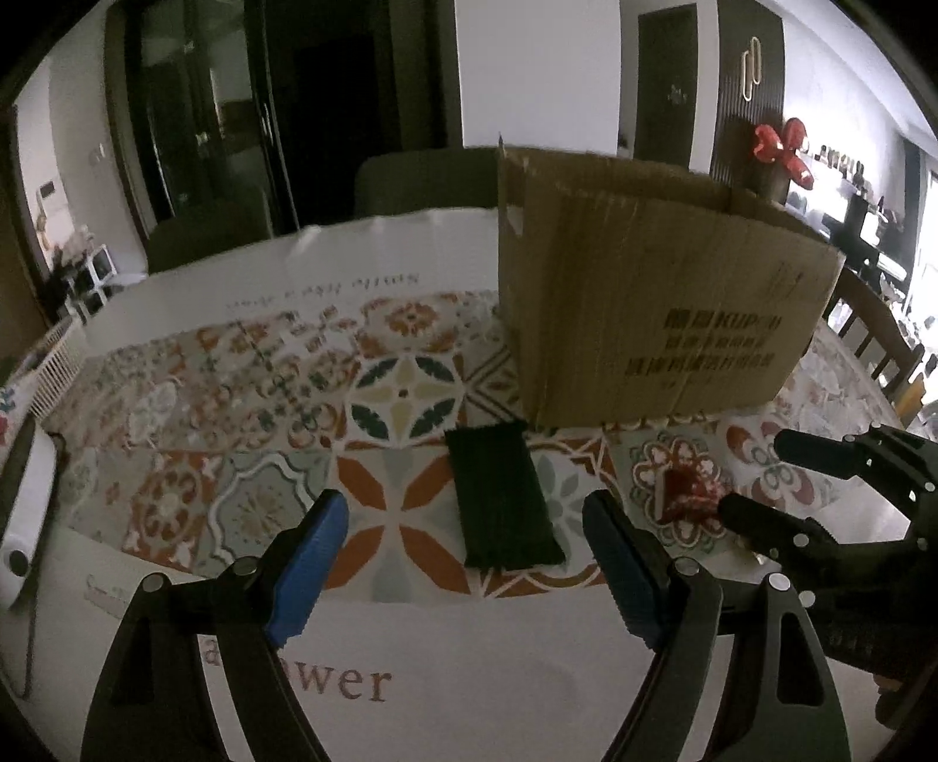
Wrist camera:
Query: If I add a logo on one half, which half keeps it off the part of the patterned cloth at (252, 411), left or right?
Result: right
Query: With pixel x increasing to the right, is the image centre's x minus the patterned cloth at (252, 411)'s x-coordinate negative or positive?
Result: positive
